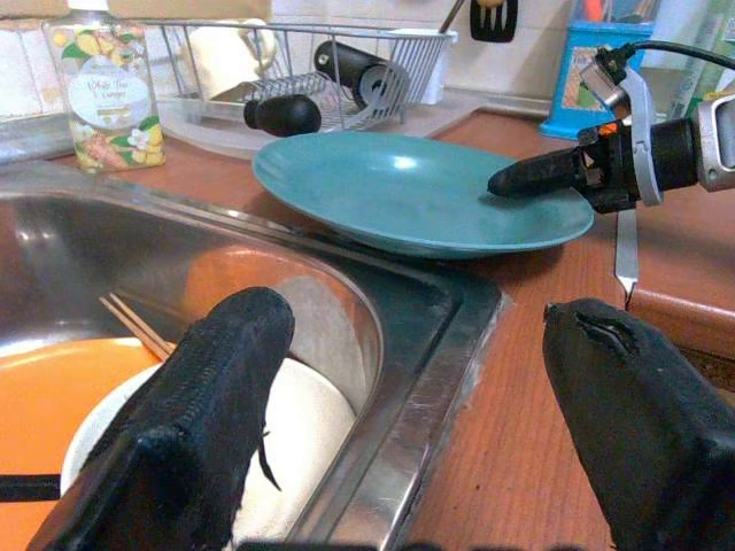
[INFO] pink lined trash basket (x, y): Pink lined trash basket not found
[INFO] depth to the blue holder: 597 mm
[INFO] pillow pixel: No pillow in this image
